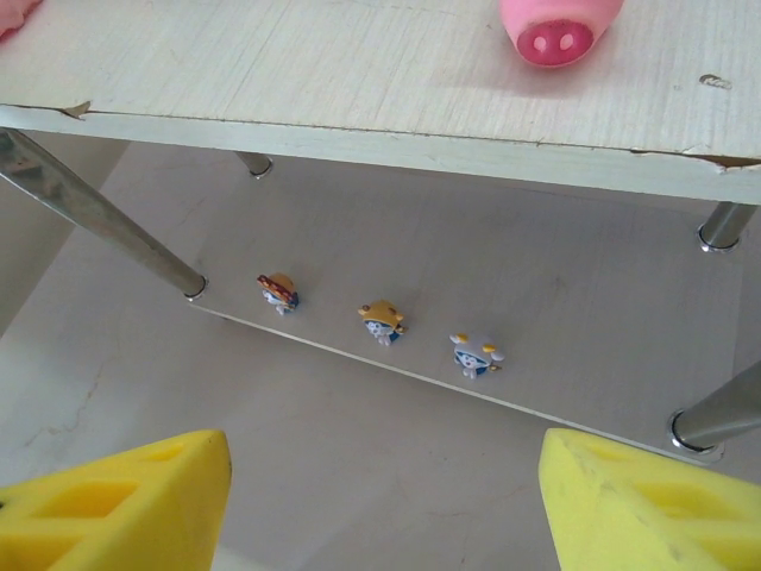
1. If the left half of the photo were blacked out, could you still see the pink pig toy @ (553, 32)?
Yes
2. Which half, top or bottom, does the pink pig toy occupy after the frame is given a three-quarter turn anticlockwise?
Bottom
